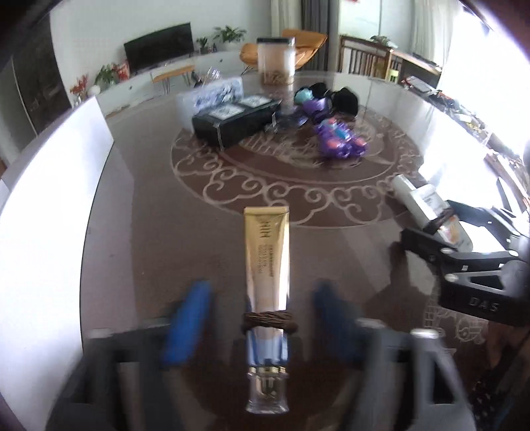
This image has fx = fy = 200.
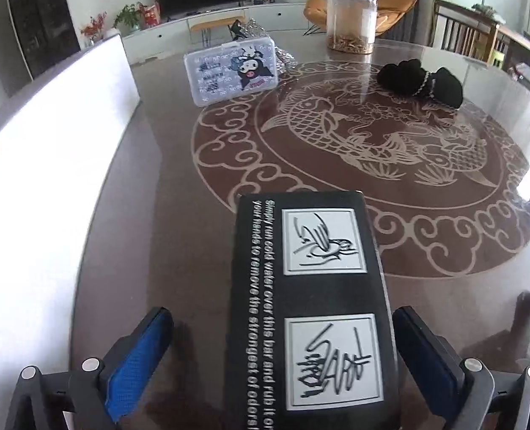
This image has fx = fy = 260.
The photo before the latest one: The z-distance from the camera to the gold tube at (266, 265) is 10 centimeters.
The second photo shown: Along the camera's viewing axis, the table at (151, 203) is 16 centimeters out.
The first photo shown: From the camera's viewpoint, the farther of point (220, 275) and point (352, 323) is point (220, 275).
